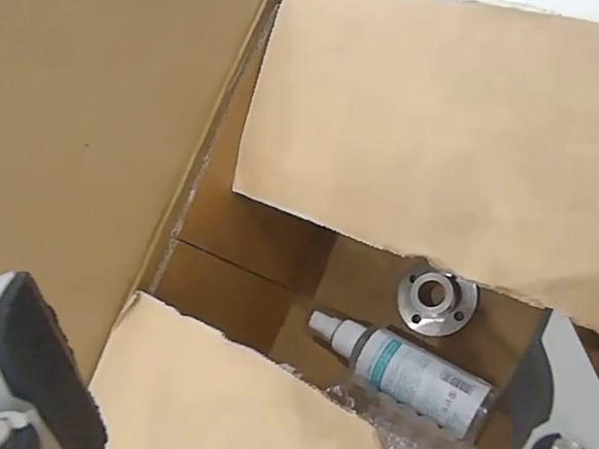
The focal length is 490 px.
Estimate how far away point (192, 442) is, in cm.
23.7
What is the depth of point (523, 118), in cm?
21.1
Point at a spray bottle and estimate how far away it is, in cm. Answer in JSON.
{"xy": [409, 372], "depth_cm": 32.3}
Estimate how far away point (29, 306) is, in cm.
10.5
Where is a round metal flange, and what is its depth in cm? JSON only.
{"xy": [437, 302], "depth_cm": 35.6}
